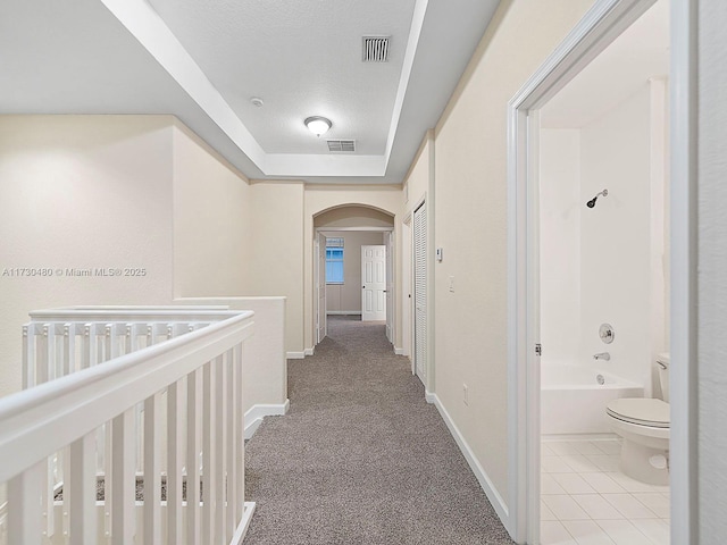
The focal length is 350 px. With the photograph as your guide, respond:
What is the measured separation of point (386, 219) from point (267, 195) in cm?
208

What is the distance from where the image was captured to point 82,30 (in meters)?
1.85

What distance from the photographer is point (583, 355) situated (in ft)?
10.4

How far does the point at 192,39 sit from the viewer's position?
232 centimetres

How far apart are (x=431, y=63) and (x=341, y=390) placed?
9.51 feet

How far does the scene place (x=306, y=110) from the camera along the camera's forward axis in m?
3.36

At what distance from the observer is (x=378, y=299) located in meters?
8.93

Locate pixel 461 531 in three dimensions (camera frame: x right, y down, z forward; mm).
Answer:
(442, 1169, 1572)

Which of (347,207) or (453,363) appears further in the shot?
(347,207)

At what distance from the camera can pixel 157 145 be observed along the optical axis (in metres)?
2.83

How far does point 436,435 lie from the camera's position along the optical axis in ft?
8.25

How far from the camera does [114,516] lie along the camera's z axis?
30.2 inches

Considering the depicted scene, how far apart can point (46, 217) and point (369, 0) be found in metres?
2.91

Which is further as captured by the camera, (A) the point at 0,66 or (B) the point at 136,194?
(B) the point at 136,194

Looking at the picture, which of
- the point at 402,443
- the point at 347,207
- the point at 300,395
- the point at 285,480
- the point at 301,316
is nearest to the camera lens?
the point at 285,480

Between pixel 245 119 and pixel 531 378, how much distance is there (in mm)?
3473

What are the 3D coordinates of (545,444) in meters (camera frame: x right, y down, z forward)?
(1.24, 1.17, 2.38)

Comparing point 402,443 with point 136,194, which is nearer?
point 402,443

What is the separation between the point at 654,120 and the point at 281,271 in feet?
13.5

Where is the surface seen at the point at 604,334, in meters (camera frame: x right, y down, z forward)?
(1.99, 0.51, 2.88)

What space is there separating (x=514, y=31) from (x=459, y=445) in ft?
7.72

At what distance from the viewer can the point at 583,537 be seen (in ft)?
5.04

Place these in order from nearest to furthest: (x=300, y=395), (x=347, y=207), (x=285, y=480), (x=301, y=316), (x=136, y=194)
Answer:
(x=285, y=480)
(x=136, y=194)
(x=300, y=395)
(x=301, y=316)
(x=347, y=207)
